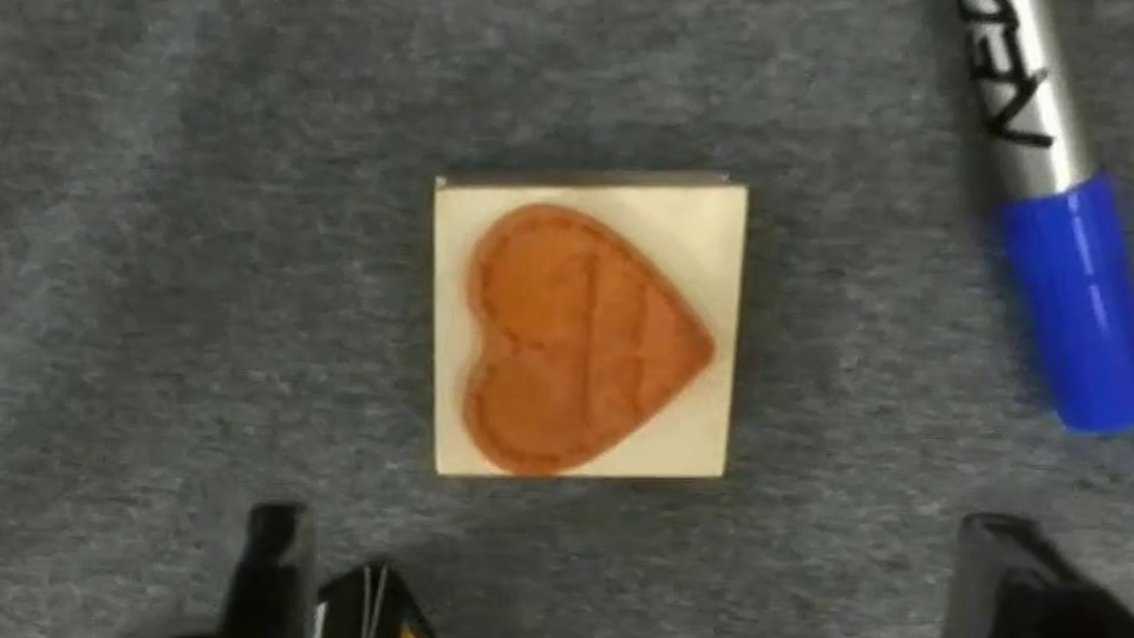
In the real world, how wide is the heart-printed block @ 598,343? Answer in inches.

approximately 1.6 inches

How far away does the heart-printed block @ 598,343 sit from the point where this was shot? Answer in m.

approximately 0.204 meters

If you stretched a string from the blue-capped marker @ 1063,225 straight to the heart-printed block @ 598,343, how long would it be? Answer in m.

approximately 0.081 meters

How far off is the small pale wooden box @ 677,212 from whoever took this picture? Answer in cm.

approximately 20.1 centimeters

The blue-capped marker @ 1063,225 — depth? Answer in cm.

approximately 20.4 centimeters

